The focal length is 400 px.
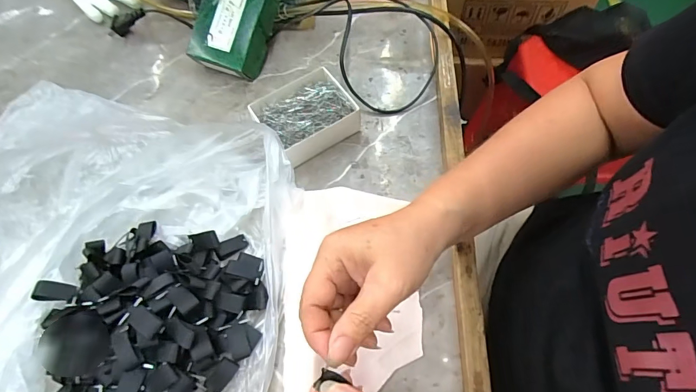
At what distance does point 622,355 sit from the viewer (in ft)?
0.741

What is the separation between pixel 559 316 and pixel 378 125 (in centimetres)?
27.5

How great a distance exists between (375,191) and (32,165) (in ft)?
1.157

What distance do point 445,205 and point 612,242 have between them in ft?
0.343

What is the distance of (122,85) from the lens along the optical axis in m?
0.505

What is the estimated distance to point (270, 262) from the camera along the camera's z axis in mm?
344

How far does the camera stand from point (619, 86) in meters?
0.297

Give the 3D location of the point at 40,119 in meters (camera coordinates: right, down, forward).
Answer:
(-0.371, -0.092, 0.482)

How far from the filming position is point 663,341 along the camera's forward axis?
209mm

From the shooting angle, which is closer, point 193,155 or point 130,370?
point 130,370

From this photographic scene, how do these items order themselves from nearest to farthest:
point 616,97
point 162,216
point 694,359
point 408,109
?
point 694,359 → point 616,97 → point 162,216 → point 408,109

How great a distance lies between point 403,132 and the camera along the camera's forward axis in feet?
1.518

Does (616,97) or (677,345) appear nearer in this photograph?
(677,345)

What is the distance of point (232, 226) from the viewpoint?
404 millimetres

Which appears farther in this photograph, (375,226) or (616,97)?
(616,97)

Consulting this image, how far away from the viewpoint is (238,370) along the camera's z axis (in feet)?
1.141

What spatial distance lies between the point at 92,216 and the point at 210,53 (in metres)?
0.224

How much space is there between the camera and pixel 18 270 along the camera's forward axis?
1.163 feet

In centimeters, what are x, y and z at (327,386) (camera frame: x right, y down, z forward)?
(-1.2, 10.7, 22.4)

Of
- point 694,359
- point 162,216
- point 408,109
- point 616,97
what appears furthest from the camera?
point 408,109

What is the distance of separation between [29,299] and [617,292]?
0.438m

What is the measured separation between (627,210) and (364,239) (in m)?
0.163

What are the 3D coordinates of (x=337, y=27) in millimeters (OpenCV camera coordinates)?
(-14, -225, 535)
